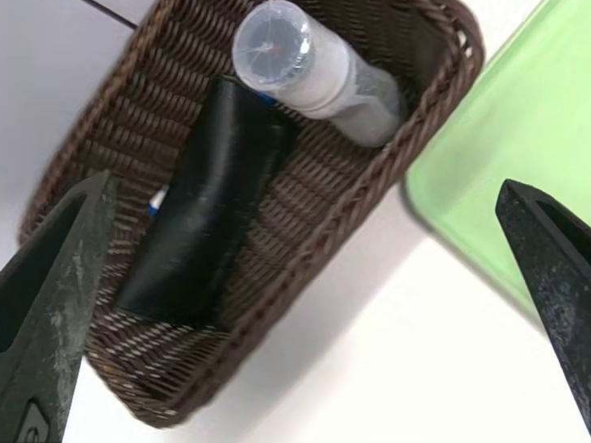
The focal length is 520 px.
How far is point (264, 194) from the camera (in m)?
0.386
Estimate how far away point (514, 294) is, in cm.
31.1
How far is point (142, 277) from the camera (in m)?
0.356
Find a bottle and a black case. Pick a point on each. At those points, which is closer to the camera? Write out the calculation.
Bottle: at (315, 76), depth ≈ 22.8 cm
Black case: at (206, 202), depth ≈ 35.1 cm
Comparison: 22.8 < 35.1
Answer: bottle
